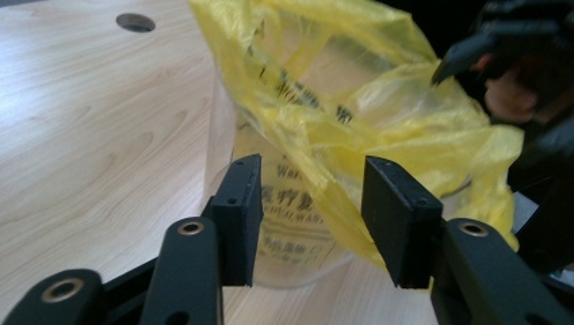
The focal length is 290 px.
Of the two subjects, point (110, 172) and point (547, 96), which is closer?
point (547, 96)

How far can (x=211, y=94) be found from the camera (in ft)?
1.19

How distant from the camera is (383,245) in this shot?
8.8cm

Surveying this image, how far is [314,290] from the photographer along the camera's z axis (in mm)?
248

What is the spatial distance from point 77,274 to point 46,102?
0.992ft

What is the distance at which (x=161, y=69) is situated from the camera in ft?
1.18

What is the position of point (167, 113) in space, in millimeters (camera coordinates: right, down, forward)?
(-130, -54, 319)

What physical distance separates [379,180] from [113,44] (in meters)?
0.40

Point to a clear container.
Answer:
[291, 237]

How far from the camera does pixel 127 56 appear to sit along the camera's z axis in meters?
0.36

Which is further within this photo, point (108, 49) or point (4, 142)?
point (108, 49)

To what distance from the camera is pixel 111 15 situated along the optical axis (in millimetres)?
399

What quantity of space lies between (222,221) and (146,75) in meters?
0.33

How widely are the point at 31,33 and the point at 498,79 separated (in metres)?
0.47

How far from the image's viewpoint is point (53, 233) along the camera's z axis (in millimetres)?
211

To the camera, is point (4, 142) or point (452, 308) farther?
point (4, 142)

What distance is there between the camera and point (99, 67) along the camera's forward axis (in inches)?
13.00

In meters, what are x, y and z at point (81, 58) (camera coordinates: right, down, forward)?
(-0.232, -0.117, 0.329)
